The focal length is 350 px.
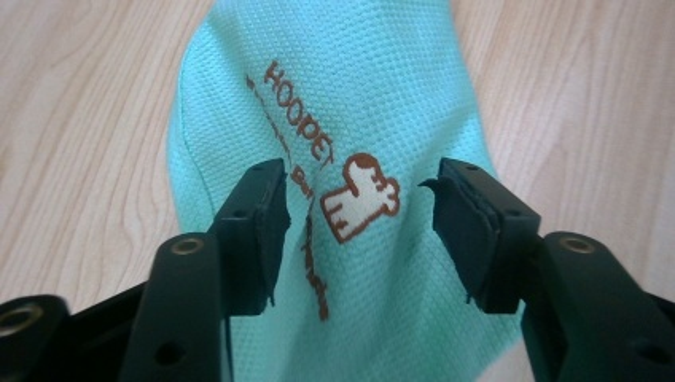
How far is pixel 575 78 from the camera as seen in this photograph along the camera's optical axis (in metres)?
0.14

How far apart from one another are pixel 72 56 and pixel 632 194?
0.832 ft

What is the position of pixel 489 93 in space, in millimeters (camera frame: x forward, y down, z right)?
(145, -42, 64)

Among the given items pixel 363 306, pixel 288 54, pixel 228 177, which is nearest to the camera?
pixel 363 306

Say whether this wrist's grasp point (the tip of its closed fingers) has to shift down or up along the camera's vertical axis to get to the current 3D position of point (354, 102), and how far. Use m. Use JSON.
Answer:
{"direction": "up", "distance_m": 0.029}

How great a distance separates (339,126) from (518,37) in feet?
0.33

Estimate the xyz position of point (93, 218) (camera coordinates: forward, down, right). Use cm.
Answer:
(14.9, 1.2, -10.6)

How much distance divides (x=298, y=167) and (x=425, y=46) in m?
0.06

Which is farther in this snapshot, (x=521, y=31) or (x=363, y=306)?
(x=521, y=31)

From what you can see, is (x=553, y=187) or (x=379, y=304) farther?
(x=553, y=187)

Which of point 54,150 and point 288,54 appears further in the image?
point 54,150

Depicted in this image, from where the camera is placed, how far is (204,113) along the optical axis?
142 mm

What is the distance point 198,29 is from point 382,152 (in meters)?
0.11

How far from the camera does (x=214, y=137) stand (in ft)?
0.46

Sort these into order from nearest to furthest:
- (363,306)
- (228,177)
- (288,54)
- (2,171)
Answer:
1. (363,306)
2. (288,54)
3. (228,177)
4. (2,171)

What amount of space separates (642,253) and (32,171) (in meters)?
0.26

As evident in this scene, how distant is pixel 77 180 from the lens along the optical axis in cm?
15.3

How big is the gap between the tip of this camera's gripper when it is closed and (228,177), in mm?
58

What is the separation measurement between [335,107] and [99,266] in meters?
0.12

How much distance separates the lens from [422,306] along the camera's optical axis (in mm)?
94

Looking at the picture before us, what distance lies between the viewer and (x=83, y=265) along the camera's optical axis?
0.476 feet

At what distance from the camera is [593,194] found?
0.13m

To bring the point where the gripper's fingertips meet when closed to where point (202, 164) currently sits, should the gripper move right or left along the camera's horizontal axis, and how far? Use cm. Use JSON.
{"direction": "left", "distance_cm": 6.5}

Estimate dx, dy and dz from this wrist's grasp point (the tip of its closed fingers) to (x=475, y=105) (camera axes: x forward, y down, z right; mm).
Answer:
(21, -35, 43)

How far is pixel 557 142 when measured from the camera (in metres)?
0.14

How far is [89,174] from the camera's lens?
0.15 meters

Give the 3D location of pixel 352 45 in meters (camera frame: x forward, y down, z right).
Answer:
(0.109, -0.046, 0.005)
